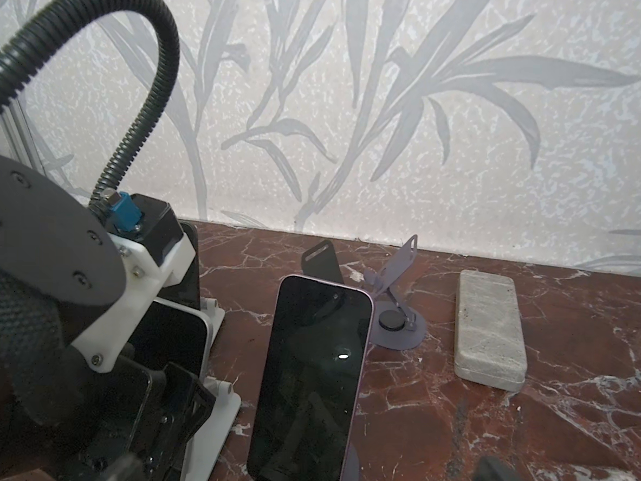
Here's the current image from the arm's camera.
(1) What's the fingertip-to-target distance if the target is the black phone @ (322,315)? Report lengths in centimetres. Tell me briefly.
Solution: Something like 16.4 cm.
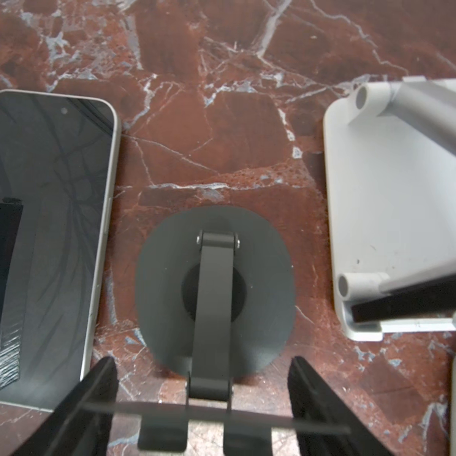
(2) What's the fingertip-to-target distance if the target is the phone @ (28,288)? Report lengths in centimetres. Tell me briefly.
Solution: Something like 9.5 cm.
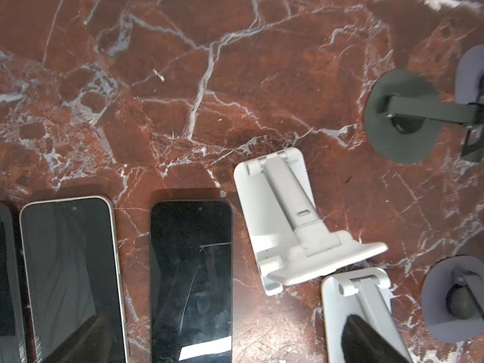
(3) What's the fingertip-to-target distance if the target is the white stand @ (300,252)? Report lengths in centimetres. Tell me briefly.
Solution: Something like 8.3 cm.
